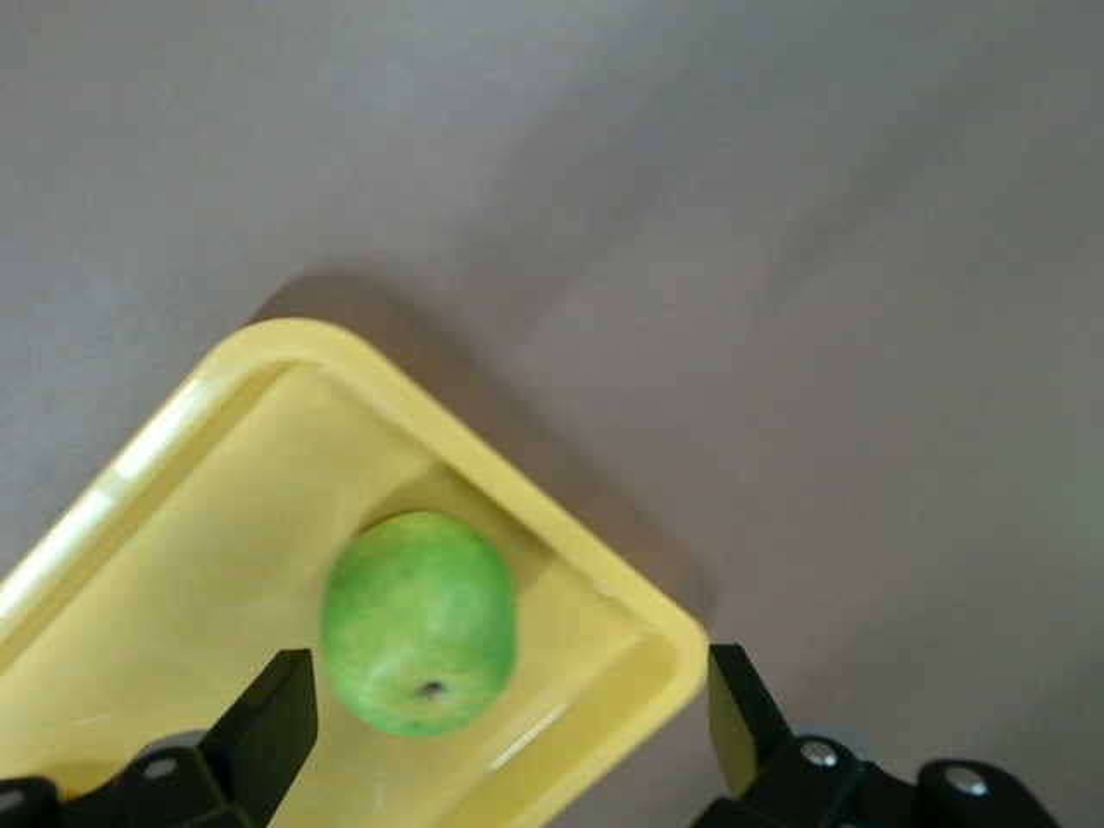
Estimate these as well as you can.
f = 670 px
Q: For my lab report, what is the width of the apple?
A: 2.9 inches.
Q: Tell me how far it is between the tray at pixel (275, 352) and the apple at pixel (418, 623).
A: 4.1 inches.
Q: Give me the depth of the tray.
A: 8.8 inches.
